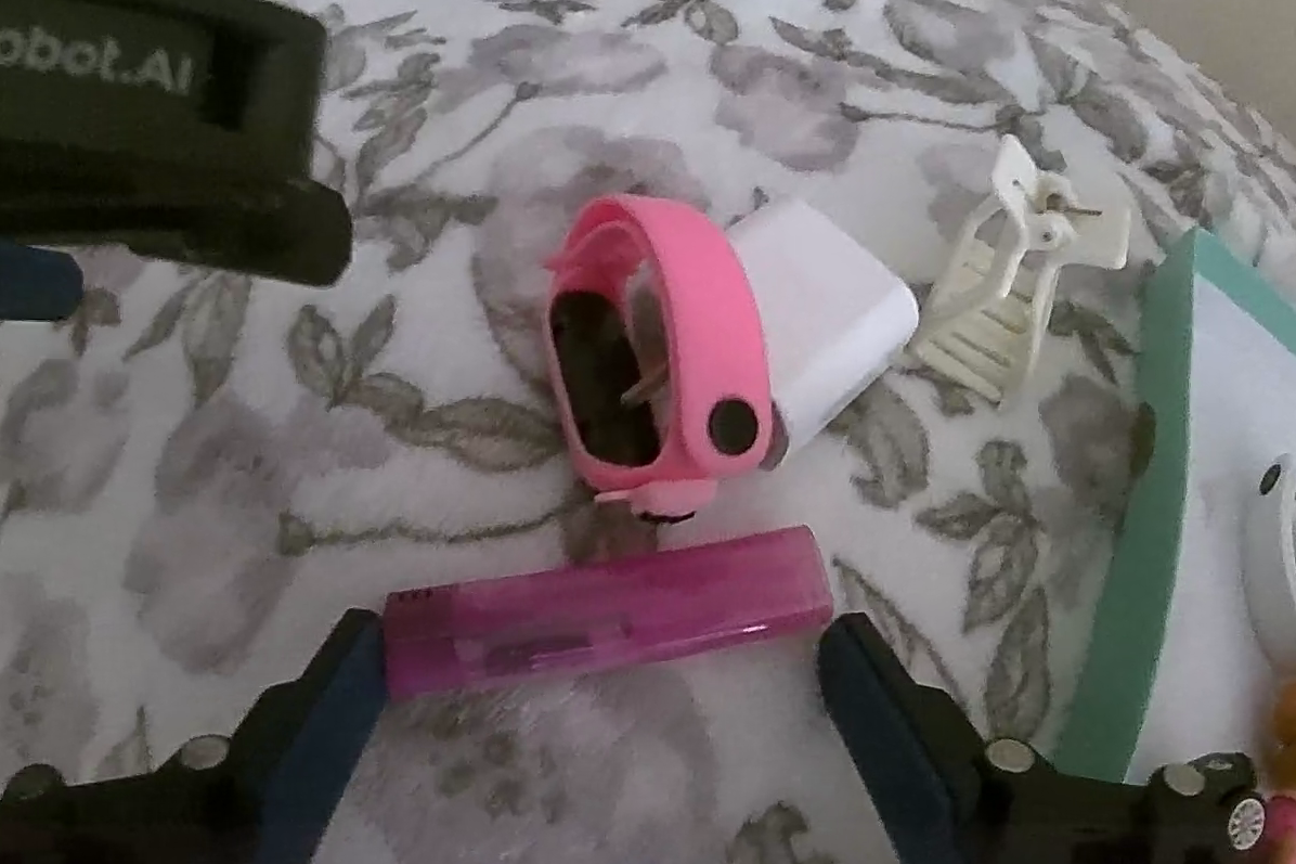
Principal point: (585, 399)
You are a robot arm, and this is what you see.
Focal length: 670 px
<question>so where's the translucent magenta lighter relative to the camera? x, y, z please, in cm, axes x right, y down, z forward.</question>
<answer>(1.2, 2.9, 11.4)</answer>
